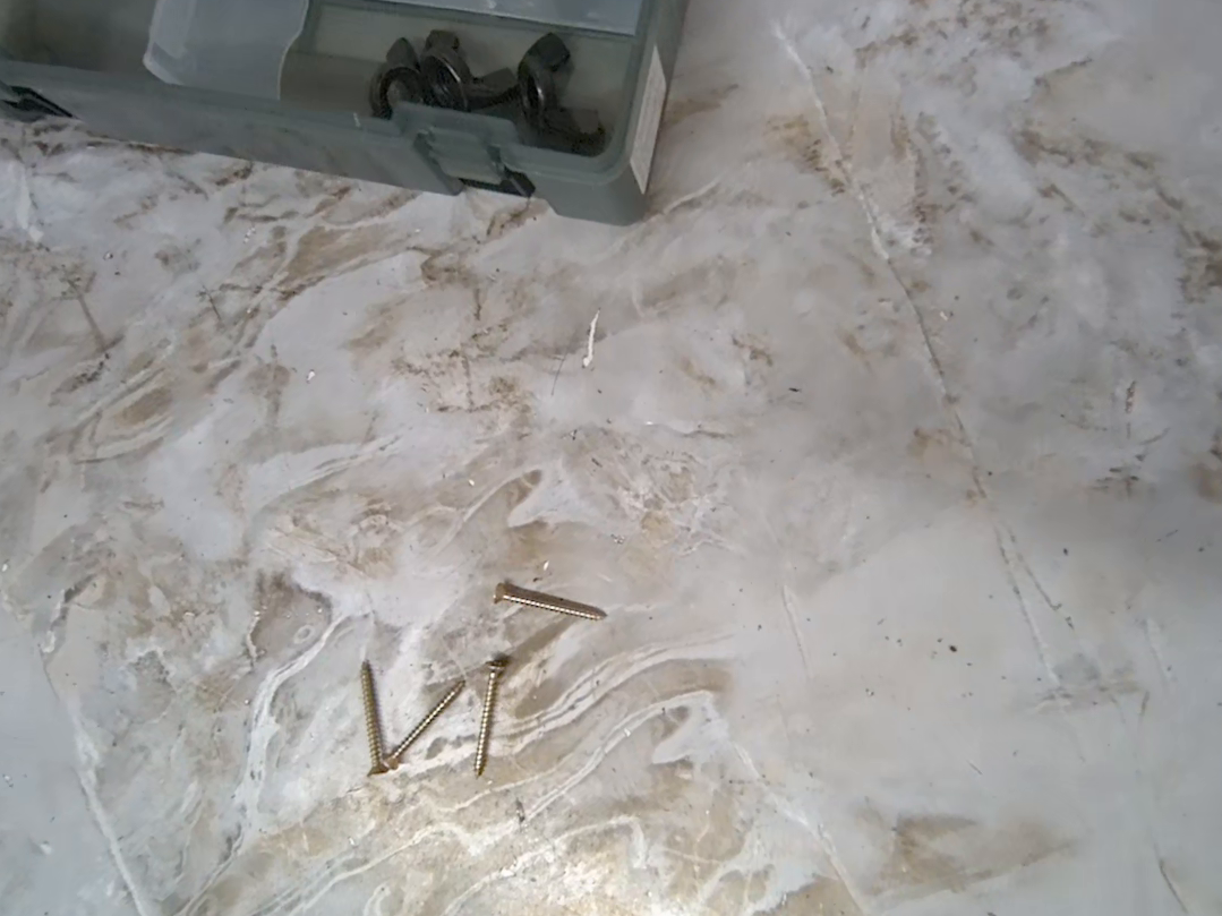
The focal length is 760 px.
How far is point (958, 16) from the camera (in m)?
0.25
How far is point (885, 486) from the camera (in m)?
0.25
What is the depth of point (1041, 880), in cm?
24.2
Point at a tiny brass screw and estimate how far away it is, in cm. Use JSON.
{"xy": [496, 666], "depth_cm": 27.5}
